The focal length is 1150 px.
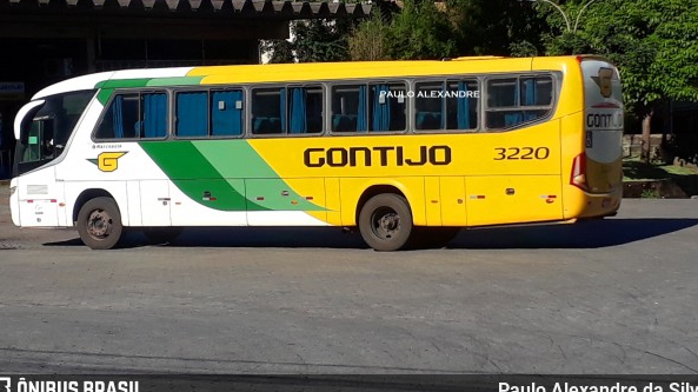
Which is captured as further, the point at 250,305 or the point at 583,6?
the point at 583,6

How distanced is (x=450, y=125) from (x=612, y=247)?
10.2ft

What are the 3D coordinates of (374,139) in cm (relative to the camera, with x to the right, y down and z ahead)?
(41, -89, 1802)

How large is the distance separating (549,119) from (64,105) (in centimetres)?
837

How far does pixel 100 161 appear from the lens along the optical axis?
19365 mm

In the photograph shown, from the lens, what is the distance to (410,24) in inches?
1818

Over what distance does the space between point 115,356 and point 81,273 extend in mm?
6263

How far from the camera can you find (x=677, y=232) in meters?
19.9

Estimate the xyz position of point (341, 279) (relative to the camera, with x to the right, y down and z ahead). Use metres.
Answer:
(-0.09, 1.06, 14.57)

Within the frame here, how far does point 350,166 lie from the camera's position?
18127mm

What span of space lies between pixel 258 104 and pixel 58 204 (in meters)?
4.00

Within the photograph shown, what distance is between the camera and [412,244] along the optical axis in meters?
18.7

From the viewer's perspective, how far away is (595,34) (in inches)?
1760

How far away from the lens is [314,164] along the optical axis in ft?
60.0

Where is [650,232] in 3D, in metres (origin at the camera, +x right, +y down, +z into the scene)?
(5.25, 0.64, 19.99)

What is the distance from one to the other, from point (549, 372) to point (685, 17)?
141ft

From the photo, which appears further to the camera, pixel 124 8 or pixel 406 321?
pixel 124 8

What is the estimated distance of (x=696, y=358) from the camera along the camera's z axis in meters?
9.51

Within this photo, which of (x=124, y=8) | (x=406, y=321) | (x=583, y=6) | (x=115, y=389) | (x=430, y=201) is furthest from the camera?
(x=583, y=6)

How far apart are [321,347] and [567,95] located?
26.7ft

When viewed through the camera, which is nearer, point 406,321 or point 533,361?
point 533,361

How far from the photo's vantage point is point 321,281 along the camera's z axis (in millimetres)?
14377

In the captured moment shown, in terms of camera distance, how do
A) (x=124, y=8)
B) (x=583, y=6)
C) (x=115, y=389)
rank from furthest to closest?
(x=583, y=6), (x=124, y=8), (x=115, y=389)
